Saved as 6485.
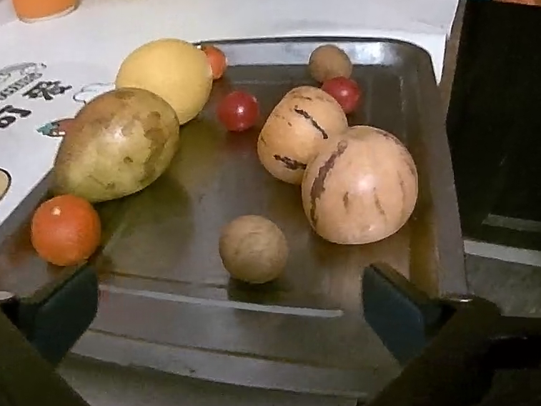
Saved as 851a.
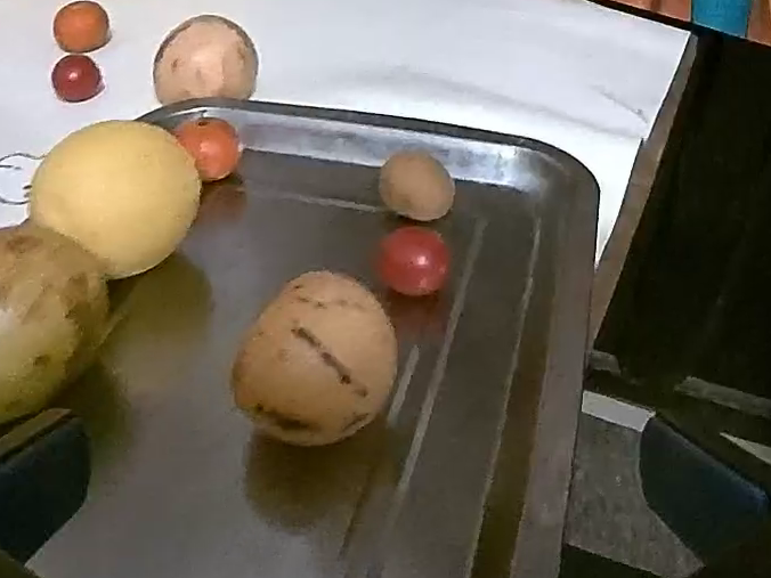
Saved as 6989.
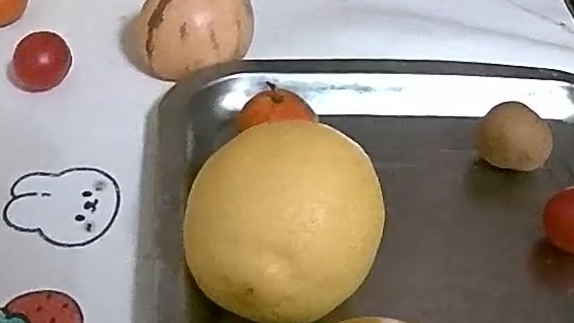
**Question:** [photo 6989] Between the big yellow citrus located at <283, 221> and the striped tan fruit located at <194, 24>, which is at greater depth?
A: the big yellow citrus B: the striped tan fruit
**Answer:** B: the striped tan fruit

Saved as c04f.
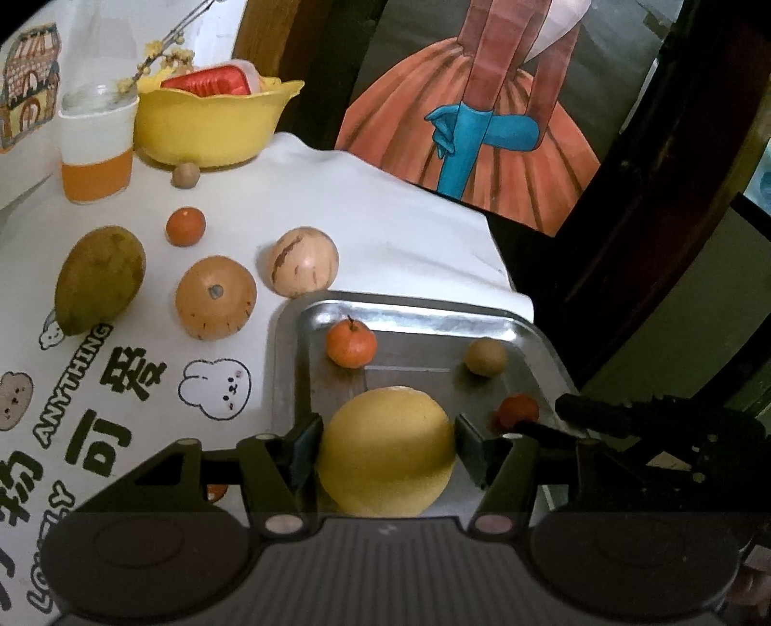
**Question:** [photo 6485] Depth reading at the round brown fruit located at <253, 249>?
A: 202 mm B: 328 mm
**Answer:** A: 202 mm

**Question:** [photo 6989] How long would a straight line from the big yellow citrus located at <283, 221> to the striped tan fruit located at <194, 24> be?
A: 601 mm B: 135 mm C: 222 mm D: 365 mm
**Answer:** B: 135 mm

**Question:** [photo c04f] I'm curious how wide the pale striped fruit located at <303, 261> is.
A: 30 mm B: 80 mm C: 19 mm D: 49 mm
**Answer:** D: 49 mm

